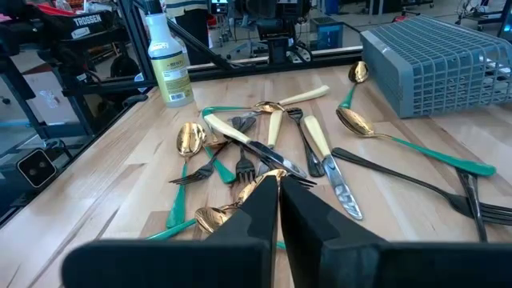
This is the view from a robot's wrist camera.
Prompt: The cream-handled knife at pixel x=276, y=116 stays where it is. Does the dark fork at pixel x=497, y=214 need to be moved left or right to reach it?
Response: Left

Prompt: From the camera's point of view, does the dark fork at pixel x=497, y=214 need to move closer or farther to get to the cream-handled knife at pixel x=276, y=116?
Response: Farther

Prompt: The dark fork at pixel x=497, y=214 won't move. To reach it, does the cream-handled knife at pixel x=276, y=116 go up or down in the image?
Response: Down

